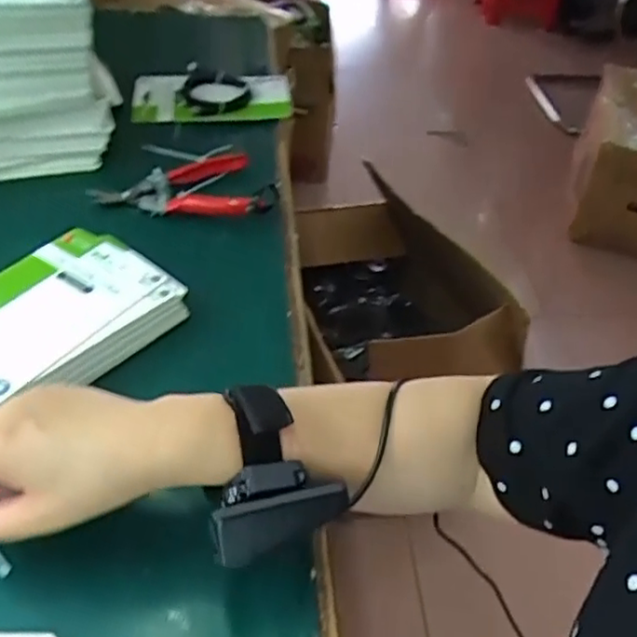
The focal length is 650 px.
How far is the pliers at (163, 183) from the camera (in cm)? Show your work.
Opposite edges: (85, 192), (277, 191)
Real span parallel to the image plane ~ 18.2 cm
Span in the image = sqrt((277 - 85)**2 + (192 - 191)**2) = 192 px
Distance from the camera = focal length * real span / span in the image = 650 * 18.2 / 192 = 61.6 cm
